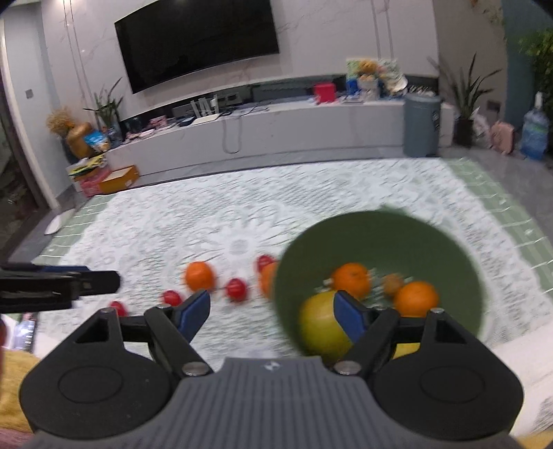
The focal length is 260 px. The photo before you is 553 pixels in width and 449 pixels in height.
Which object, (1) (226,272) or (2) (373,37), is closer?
(1) (226,272)

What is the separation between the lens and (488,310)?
22.3cm

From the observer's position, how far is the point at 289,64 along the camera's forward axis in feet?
5.182

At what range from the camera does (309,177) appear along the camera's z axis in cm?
54.3

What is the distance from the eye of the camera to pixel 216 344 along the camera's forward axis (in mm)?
272

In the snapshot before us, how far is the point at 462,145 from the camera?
1.511m

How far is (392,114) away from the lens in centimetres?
147.1

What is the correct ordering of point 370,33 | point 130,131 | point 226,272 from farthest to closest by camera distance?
point 130,131
point 370,33
point 226,272

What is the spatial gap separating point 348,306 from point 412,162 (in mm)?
551

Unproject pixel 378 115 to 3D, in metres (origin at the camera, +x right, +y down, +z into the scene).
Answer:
(0.703, -0.779, 1.502)

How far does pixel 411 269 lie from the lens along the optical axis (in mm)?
275

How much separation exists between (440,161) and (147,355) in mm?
693

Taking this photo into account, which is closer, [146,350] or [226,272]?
[146,350]

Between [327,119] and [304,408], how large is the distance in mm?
1761

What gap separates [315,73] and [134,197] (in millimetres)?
1585

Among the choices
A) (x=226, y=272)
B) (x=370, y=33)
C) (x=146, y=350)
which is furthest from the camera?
(x=370, y=33)

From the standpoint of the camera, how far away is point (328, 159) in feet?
5.194

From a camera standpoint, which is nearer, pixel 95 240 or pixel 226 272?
pixel 226 272

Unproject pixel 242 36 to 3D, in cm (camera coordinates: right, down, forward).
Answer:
(-20.8, -134.3, 139.1)

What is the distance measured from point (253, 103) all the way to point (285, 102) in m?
0.259

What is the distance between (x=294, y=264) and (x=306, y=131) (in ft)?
5.149

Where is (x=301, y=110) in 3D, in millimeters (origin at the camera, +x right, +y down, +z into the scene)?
(188, -803, 1558)

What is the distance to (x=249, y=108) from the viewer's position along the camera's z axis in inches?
68.80
